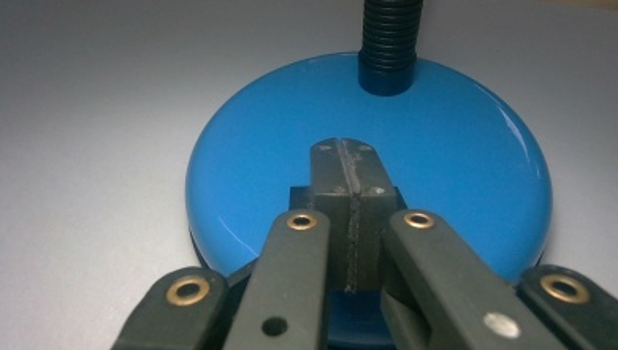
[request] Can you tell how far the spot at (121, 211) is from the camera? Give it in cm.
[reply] 14.7 cm.
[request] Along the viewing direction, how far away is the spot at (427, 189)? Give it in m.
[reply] Roughly 0.116 m from the viewpoint.
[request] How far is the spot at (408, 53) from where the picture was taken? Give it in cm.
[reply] 13.7 cm or so.
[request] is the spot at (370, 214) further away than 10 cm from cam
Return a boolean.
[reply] False
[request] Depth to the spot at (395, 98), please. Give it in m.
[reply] 0.146 m.
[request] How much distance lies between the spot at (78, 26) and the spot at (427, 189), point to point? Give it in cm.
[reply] They're about 28.7 cm apart.
